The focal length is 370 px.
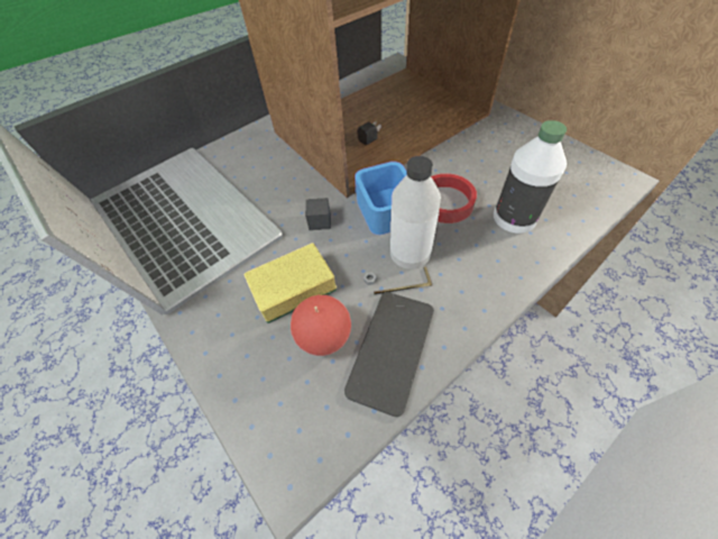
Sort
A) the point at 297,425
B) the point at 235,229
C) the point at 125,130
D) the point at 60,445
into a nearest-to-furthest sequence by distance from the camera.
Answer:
the point at 297,425 → the point at 235,229 → the point at 125,130 → the point at 60,445

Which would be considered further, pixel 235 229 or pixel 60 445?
pixel 60 445

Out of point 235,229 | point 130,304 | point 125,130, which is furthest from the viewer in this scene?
point 130,304

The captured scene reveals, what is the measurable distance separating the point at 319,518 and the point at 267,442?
606 millimetres

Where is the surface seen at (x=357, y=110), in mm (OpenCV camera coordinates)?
(-4, -334, 776)

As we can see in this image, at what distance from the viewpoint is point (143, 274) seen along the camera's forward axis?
55.2 cm

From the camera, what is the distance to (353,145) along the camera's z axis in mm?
710

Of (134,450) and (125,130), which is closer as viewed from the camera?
(125,130)

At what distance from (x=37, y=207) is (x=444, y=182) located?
1.806 feet

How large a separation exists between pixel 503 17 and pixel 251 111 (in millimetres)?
540

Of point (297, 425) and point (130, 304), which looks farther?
point (130, 304)

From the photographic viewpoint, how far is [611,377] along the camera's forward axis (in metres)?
1.033

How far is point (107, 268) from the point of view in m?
0.428

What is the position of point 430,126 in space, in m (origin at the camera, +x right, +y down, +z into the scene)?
(0.142, -0.284, 0.733)

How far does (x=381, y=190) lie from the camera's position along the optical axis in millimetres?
640

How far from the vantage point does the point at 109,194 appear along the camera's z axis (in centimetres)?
65.7

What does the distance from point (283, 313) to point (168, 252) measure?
221 mm

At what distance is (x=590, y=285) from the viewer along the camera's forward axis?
1.204 metres

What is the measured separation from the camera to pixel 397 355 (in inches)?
18.30

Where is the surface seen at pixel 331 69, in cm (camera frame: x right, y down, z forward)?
(-3.4, -25.0, 46.1)

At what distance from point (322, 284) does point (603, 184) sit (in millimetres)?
509

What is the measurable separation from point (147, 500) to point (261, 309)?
2.608ft

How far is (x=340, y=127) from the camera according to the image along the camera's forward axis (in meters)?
0.525
